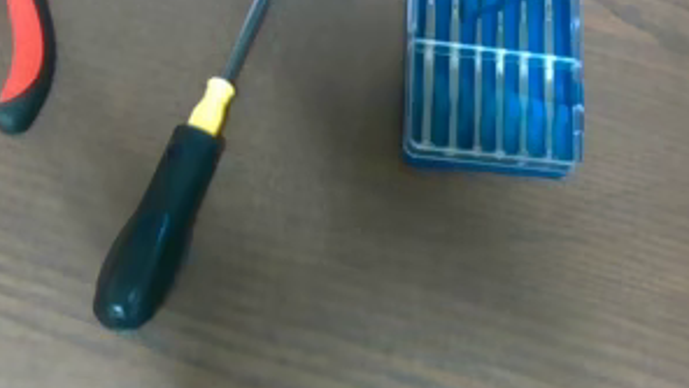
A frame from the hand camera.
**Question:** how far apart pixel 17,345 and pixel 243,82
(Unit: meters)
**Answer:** Taking depth into account, pixel 17,345 and pixel 243,82 are 0.13 meters apart.

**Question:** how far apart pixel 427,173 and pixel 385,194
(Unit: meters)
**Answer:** Taking depth into account, pixel 427,173 and pixel 385,194 are 0.02 meters apart.

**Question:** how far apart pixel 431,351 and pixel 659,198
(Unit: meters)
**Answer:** Taking depth into account, pixel 431,351 and pixel 659,198 are 0.12 meters apart.

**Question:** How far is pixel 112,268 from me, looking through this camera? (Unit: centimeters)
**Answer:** From the lens, pixel 112,268 is about 26 centimeters away.

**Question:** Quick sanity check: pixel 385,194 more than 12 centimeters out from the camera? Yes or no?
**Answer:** Yes

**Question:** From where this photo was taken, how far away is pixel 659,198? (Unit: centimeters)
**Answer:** The z-distance from the camera to pixel 659,198 is 31 centimeters.

